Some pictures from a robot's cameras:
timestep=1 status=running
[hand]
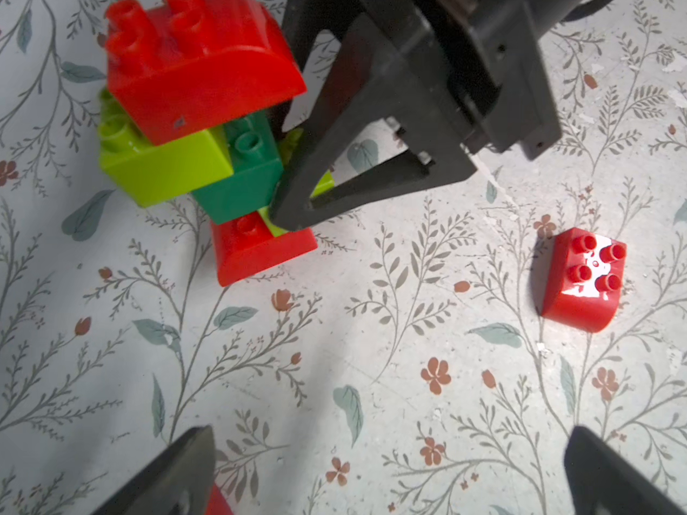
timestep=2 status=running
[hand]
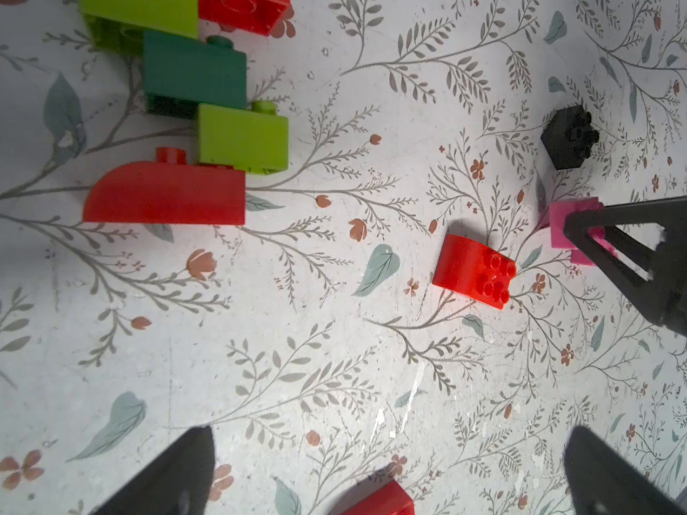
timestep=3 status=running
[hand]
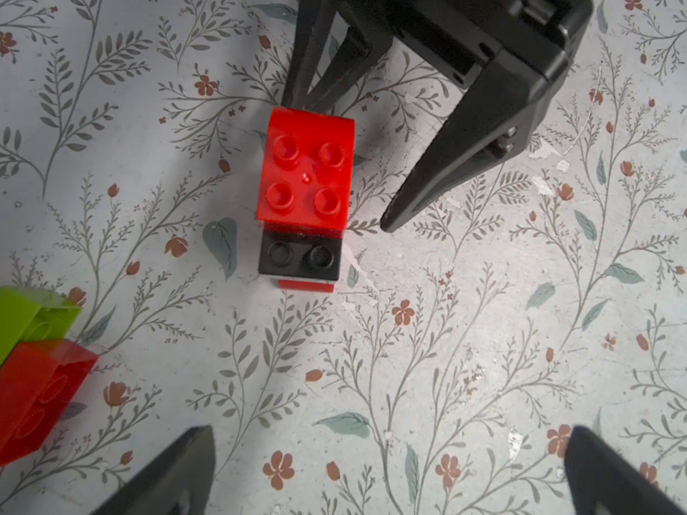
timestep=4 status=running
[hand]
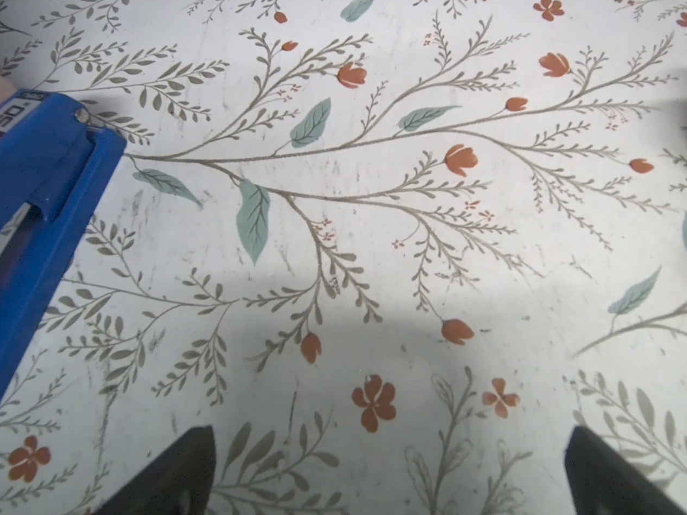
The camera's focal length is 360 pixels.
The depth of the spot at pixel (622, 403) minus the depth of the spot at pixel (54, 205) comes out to -52 mm.
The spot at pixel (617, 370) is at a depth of 125 mm.
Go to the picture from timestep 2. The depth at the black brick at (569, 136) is 245 mm.
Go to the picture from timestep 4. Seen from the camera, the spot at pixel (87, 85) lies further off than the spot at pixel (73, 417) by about 63 mm.
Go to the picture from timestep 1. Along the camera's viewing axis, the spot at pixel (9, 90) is 238 mm out.
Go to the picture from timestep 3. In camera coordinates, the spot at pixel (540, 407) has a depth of 221 mm.
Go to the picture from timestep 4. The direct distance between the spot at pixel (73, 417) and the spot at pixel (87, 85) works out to 165 mm.
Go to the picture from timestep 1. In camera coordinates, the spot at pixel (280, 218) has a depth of 136 mm.
